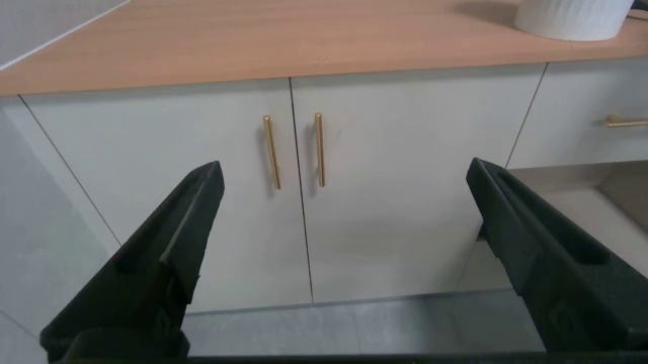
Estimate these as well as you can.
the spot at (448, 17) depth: 0.657 m.
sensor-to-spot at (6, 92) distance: 0.461 m.
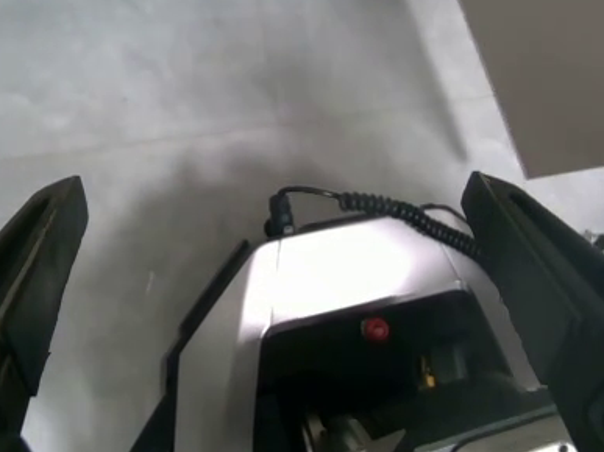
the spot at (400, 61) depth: 0.858 m.
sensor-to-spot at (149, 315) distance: 0.692 m.
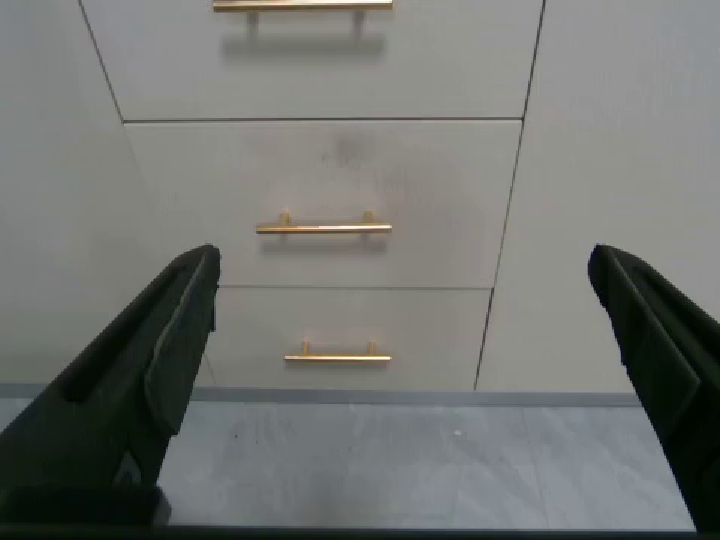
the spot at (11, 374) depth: 0.841 m.
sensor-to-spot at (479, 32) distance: 0.448 m.
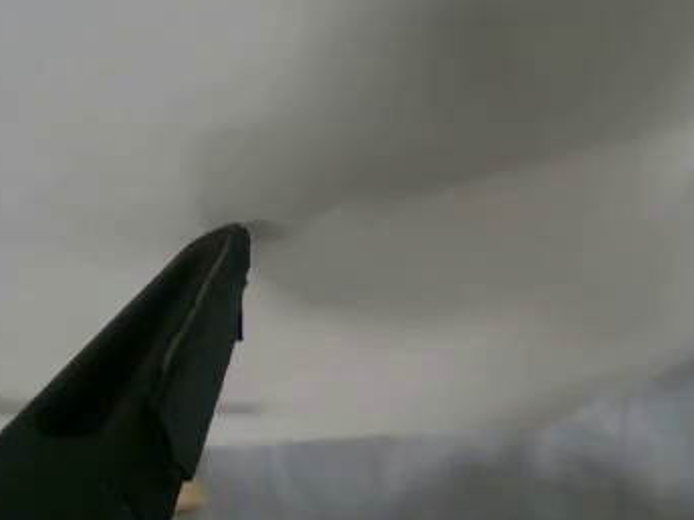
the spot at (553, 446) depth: 0.697 m.
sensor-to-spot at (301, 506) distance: 0.888 m.
